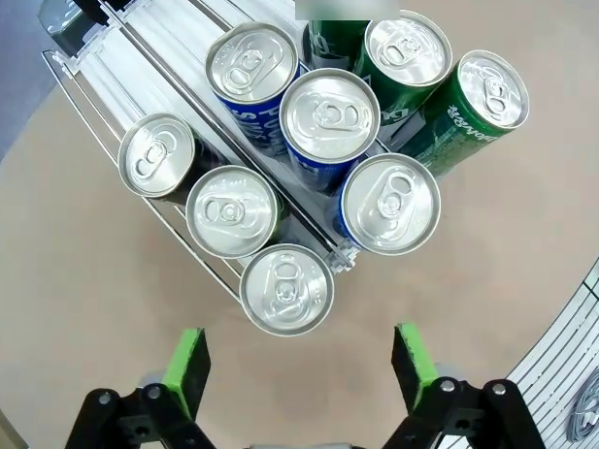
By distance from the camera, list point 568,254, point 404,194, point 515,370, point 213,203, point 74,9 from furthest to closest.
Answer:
1. point 74,9
2. point 515,370
3. point 568,254
4. point 213,203
5. point 404,194

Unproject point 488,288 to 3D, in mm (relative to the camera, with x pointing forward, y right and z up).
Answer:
(310, 189, -64)

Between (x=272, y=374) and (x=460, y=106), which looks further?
(x=272, y=374)

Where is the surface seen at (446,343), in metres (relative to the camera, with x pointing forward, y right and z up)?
(0.311, 0.144, -0.118)

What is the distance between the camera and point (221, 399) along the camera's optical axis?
31.5cm

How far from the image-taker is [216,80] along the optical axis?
0.585 feet

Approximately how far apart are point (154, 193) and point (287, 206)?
13.8cm

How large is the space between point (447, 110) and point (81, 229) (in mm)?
352

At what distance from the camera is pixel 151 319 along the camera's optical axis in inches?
12.50

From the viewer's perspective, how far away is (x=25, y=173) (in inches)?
12.74

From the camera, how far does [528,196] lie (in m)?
0.31

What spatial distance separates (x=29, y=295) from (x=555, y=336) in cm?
75.4

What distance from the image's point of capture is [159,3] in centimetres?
31.6

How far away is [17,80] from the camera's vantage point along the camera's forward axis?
1255 mm

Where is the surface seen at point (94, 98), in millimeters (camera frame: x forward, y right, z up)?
(319, -224, 138)

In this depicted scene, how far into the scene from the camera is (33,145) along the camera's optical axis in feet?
1.06

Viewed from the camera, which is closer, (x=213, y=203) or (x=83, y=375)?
(x=213, y=203)

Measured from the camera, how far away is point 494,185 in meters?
0.31

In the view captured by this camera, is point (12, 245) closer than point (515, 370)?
Yes

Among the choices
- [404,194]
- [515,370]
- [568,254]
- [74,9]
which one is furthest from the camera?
[74,9]

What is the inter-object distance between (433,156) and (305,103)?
0.11m

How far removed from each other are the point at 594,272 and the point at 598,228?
0.695 ft

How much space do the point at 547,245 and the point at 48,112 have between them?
584 millimetres
